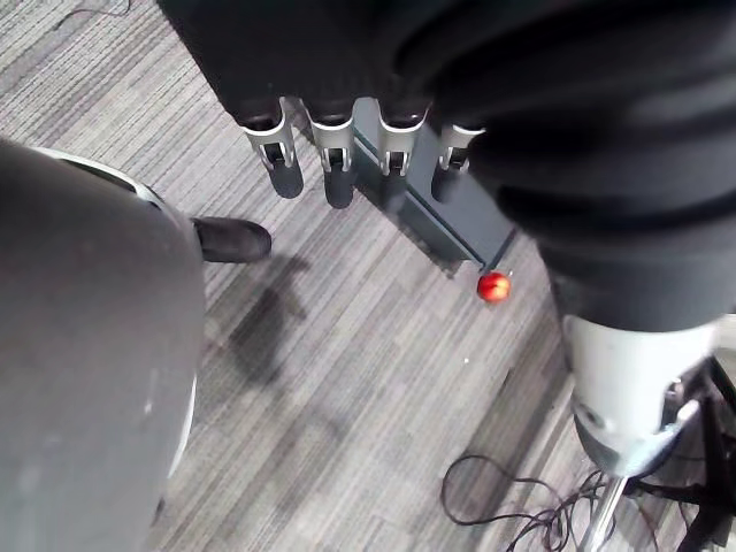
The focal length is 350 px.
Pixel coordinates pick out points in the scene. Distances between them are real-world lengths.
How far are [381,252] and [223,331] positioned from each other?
0.303 m

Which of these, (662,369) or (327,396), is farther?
(327,396)

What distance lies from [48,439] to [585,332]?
6.08 inches

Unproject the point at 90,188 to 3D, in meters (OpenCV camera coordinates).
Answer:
(-0.108, -0.037, 0.131)

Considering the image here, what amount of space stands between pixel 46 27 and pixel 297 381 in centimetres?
61.2

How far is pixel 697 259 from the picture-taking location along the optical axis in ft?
0.243

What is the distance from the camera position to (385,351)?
0.663m

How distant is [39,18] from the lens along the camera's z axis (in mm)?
454

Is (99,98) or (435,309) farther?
(435,309)

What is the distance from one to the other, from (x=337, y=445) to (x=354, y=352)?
0.545 ft

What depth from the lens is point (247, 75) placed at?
0.257 feet

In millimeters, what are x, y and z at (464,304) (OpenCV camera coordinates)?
(178, 36, 731)

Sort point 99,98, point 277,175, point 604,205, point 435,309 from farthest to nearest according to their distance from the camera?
1. point 435,309
2. point 99,98
3. point 277,175
4. point 604,205

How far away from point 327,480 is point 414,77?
0.675m

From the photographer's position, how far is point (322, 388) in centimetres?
61.6

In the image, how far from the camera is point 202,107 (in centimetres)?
52.2

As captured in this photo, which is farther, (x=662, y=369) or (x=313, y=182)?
(x=313, y=182)

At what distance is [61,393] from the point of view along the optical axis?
99 millimetres

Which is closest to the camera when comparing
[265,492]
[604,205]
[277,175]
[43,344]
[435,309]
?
[604,205]

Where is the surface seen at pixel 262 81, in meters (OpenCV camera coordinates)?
(-0.026, -0.046, 0.079)

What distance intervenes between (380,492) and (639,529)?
861mm

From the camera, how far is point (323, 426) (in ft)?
2.021

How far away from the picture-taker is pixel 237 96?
0.086m
